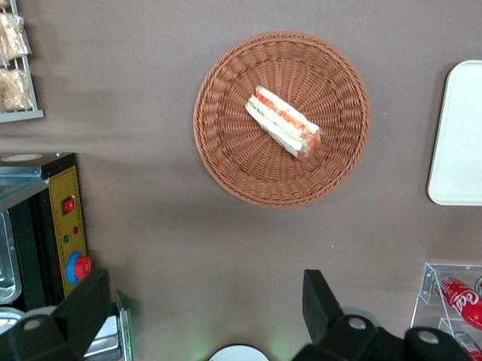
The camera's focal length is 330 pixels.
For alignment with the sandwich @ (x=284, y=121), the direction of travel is right.
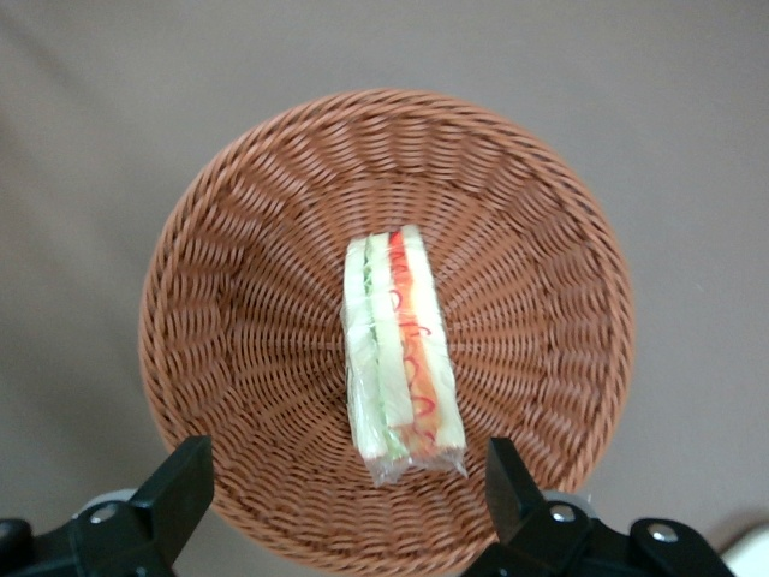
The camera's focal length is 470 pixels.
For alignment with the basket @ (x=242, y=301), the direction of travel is left.
